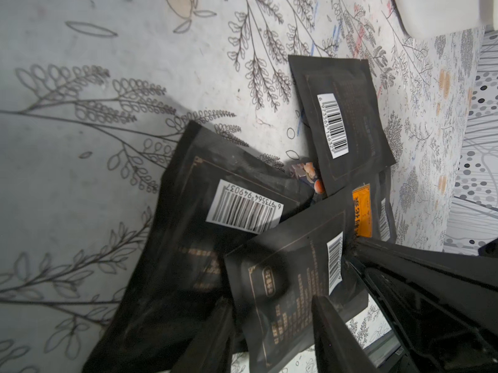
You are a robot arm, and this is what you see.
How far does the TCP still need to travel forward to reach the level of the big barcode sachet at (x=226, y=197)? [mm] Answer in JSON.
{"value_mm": 12}
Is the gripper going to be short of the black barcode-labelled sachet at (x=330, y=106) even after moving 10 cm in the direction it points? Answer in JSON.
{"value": false}
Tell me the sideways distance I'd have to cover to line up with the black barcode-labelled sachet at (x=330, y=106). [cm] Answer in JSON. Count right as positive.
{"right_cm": 3.6}
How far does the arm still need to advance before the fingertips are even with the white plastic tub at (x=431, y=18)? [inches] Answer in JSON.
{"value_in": 6.0}
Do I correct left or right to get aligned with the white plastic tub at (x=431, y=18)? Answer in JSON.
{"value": "right"}
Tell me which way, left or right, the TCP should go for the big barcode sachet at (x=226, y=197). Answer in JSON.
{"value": "left"}
